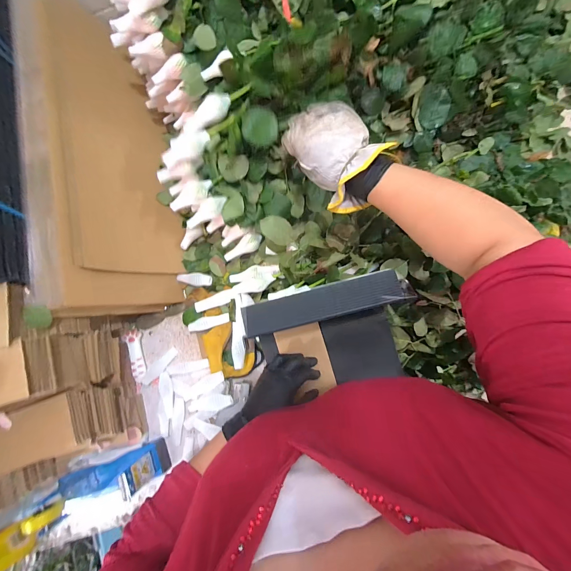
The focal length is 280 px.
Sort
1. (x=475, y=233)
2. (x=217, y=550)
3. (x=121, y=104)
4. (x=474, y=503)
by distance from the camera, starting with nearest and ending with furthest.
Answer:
(x=474, y=503) < (x=217, y=550) < (x=475, y=233) < (x=121, y=104)

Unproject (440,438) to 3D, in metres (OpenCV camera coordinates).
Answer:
(0.114, 0.112, 0.207)

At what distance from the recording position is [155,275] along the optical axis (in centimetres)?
56.6

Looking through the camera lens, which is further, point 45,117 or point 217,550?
point 45,117

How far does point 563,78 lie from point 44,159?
940 millimetres

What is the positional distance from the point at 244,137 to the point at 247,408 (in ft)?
1.328

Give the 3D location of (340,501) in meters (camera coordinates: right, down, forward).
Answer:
(0.042, 0.164, 0.214)

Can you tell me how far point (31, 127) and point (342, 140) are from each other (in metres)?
0.497

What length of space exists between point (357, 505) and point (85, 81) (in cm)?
77.6

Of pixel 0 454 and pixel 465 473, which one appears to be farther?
pixel 0 454

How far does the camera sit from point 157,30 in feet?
1.516

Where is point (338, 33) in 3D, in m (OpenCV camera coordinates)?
(0.080, -0.380, 0.426)

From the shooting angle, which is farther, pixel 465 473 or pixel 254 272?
pixel 254 272

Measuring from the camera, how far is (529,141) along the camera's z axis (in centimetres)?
56.6

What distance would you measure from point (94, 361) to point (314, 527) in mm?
448

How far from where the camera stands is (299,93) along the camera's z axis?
46.3 centimetres

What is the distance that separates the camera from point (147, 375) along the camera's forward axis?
1.907 feet

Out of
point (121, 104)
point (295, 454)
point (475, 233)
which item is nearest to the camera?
point (295, 454)

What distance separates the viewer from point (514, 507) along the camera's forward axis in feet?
0.503

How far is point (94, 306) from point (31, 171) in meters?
0.230

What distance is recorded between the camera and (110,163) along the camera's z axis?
529 mm

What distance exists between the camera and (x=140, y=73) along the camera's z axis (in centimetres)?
62.4

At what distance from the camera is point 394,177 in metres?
0.338
